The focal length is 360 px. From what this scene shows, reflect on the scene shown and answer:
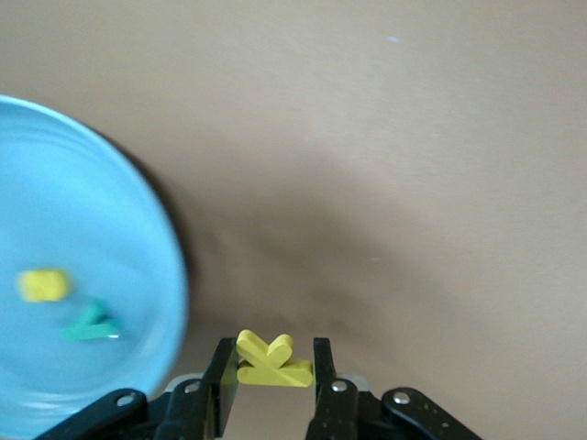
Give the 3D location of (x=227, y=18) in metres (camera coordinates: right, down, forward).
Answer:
(-0.036, -0.108, 0.185)

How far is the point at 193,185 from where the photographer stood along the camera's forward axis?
0.669 ft

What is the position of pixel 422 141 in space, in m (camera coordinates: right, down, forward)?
(0.068, -0.044, 0.190)

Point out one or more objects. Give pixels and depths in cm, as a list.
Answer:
- blue plate [83,182]: 20.3 cm

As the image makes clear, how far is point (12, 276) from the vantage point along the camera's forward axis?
0.218 meters

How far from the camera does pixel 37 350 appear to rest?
0.742 ft

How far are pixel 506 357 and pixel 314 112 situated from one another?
0.183 metres

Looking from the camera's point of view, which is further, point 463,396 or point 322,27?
point 463,396

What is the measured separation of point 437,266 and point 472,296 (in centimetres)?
2.8

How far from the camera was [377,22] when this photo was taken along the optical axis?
180mm

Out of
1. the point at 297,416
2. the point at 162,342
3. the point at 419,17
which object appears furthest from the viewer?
the point at 297,416

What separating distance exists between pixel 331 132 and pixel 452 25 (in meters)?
0.080

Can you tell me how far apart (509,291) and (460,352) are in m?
0.046

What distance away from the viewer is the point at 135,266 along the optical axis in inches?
8.30

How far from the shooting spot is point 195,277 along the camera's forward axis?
8.46 inches

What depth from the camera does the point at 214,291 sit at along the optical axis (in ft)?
0.708

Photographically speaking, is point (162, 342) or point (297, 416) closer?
point (162, 342)

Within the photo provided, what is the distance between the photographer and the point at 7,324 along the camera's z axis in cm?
22.5
